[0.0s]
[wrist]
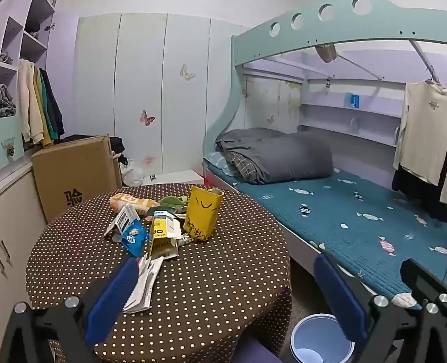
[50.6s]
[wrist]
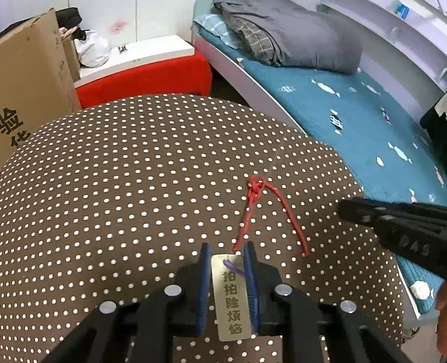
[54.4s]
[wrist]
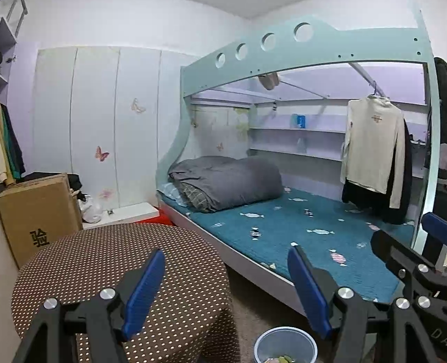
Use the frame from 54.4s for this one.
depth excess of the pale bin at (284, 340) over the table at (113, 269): 26.1 cm.
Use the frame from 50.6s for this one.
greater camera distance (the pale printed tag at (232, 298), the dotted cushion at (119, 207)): The dotted cushion.
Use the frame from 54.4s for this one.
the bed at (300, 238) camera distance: 113.4 cm.
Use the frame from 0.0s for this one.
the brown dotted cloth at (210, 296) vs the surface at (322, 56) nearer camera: The brown dotted cloth at (210, 296).
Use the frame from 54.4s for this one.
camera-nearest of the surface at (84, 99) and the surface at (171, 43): The surface at (84, 99).
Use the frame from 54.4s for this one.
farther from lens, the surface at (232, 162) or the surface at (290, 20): The surface at (232, 162).
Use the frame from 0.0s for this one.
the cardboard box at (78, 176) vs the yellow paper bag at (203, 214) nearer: The yellow paper bag.
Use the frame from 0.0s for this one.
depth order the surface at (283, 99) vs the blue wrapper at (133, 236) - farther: The surface at (283, 99).
